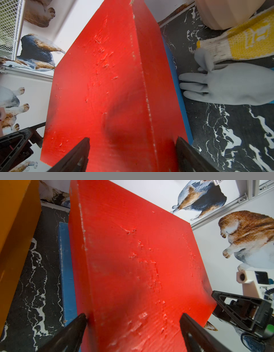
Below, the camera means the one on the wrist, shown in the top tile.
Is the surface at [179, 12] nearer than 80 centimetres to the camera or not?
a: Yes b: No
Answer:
a
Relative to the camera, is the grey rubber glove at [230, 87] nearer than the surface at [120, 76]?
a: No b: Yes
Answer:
a
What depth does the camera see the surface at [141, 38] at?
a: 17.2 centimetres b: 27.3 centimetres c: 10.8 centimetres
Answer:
c
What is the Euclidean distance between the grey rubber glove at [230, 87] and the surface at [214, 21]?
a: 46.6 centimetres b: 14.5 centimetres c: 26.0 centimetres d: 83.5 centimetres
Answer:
b
